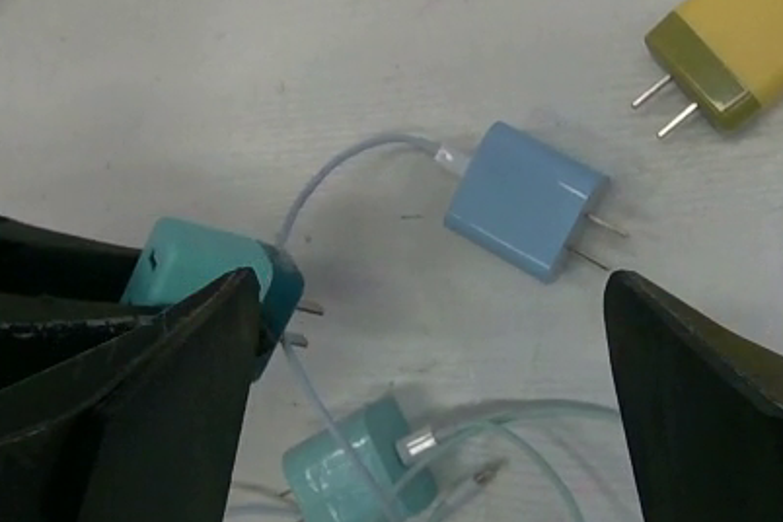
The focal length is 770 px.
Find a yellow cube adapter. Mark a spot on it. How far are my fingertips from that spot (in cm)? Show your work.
Where the fingertips would meet: at (431, 289), depth ≈ 14.9 cm
Yellow cube adapter: at (754, 34), depth ≈ 23.0 cm
Ahead = object depth − fingertip depth = 23.0 − 14.9 = 8.1 cm
Right of the fingertips ≈ 9.7 cm
Down from the fingertips ≈ -6.7 cm
Straight-line distance = √(ahead² + right² + down²) = √(8.1² + 9.7² + (-6.7)²) = 14.3 cm
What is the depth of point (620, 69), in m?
0.272
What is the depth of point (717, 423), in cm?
9.0
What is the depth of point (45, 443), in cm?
7.1
